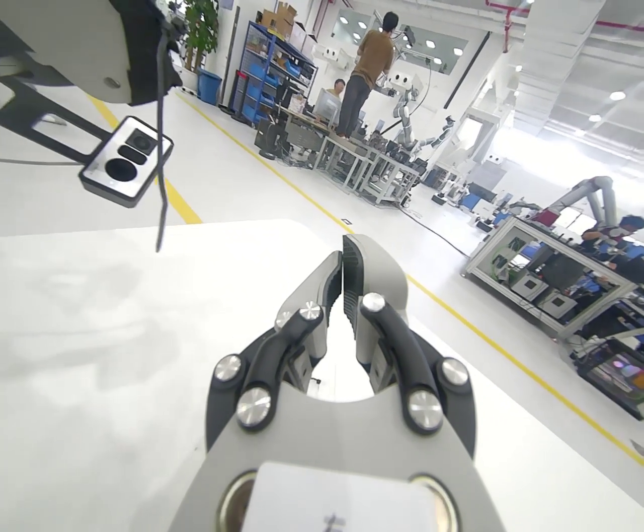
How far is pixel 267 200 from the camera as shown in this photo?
7.386 feet

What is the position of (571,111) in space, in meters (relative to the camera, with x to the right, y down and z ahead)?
(4.899, -2.917, 4.757)

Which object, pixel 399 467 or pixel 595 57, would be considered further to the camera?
pixel 595 57

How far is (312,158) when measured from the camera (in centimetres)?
402.1

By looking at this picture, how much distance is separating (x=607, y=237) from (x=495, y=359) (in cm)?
210.6

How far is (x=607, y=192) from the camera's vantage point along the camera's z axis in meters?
2.443

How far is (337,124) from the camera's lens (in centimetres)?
365.0

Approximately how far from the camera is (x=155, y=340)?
237 mm

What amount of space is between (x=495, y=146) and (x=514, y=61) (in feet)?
5.675

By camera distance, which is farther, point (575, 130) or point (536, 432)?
point (575, 130)

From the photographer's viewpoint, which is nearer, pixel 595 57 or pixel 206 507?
pixel 206 507

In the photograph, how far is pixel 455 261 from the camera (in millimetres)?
3364

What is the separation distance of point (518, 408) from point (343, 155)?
418.5 centimetres

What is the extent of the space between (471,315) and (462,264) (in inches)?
54.51

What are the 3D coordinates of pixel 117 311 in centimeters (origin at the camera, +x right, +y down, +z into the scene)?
(-24.3, 6.7, 24.3)

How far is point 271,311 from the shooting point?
1.100 feet

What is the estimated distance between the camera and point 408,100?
3400 mm

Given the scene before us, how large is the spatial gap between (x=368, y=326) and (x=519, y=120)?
7623 mm

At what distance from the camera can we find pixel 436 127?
5315 millimetres

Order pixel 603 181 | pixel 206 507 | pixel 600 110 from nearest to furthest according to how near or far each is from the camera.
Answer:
1. pixel 206 507
2. pixel 603 181
3. pixel 600 110

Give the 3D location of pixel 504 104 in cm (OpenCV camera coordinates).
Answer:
(403.8, -358.6, 555.6)

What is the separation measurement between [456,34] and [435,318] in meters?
6.637

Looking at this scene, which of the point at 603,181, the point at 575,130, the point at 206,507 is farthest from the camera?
the point at 575,130
